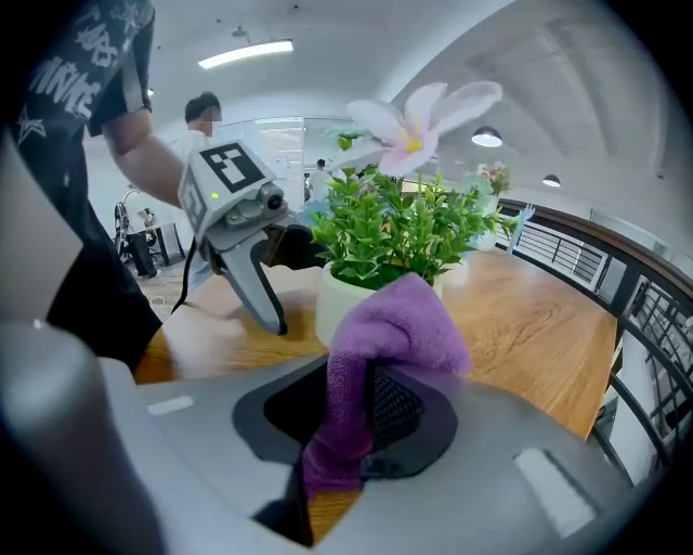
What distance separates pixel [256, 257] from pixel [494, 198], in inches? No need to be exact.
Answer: 28
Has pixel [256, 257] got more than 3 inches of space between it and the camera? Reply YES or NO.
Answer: YES
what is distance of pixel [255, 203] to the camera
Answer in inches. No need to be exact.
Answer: 6
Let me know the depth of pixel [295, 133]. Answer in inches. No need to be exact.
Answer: 91
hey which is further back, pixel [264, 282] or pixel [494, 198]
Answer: pixel [494, 198]
